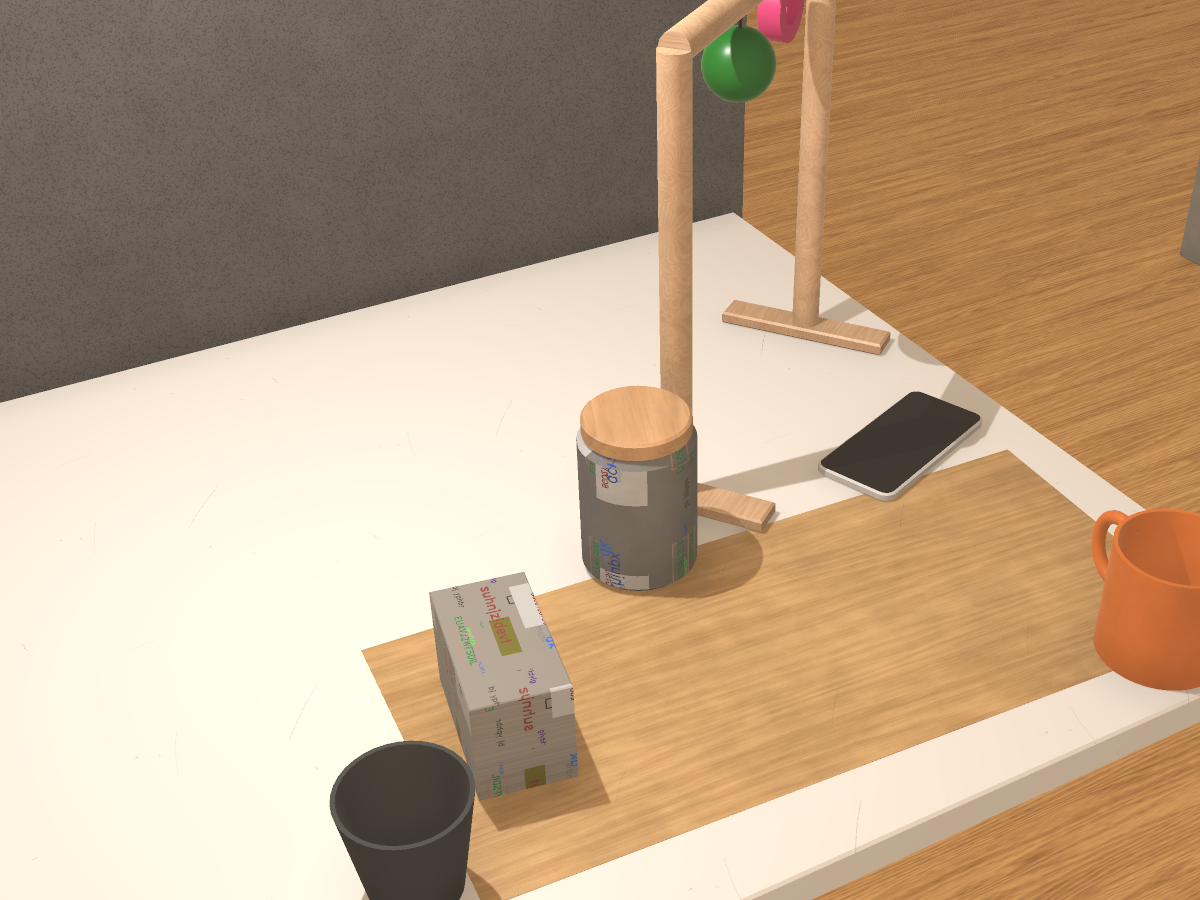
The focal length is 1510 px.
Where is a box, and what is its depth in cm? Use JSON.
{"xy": [504, 685], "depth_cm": 94.3}
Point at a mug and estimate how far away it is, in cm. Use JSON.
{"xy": [1145, 606], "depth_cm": 100.5}
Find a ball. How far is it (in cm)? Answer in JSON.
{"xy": [739, 64], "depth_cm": 111.0}
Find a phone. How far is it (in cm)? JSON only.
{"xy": [900, 445], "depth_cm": 127.4}
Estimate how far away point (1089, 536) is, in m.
1.176
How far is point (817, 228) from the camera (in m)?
1.378
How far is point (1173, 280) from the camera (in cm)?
313.4
